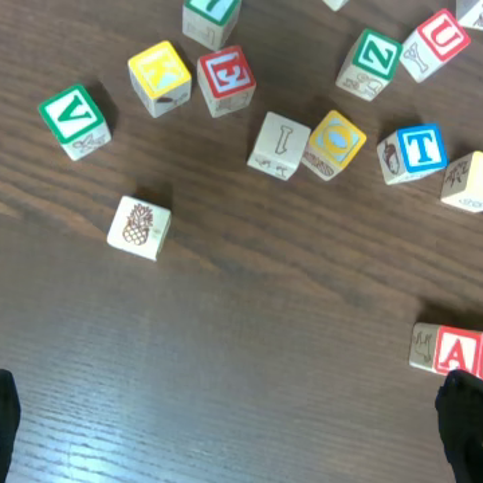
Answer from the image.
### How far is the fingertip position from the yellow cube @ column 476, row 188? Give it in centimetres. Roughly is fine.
26 centimetres

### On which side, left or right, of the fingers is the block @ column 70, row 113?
Left

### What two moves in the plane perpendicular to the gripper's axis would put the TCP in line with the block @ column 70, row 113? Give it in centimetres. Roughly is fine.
9 centimetres left, 3 centimetres up

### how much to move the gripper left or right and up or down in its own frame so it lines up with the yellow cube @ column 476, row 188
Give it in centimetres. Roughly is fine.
17 centimetres right, 2 centimetres down

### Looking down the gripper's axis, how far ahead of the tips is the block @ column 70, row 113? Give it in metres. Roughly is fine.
0.20 metres

